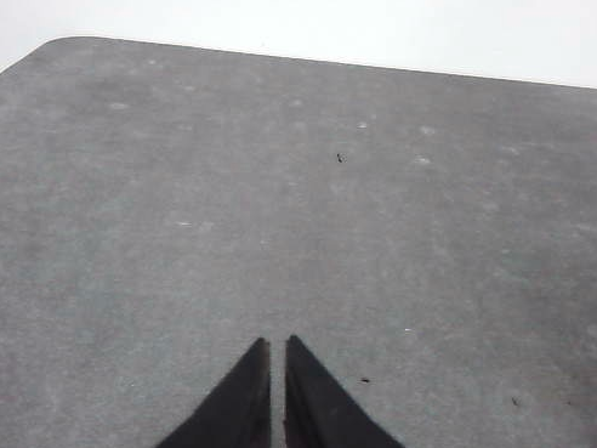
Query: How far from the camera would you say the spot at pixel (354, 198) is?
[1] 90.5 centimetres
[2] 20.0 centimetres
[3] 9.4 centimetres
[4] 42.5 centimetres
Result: 4
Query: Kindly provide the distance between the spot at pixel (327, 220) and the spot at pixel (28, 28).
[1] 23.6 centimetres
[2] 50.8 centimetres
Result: 2
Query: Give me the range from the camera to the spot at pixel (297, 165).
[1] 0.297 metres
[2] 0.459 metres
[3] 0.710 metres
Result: 2
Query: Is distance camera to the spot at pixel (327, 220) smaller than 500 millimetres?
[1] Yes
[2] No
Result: 1
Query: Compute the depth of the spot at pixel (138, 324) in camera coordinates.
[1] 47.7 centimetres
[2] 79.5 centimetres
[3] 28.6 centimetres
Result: 3
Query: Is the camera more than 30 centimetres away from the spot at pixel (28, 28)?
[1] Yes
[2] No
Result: 1
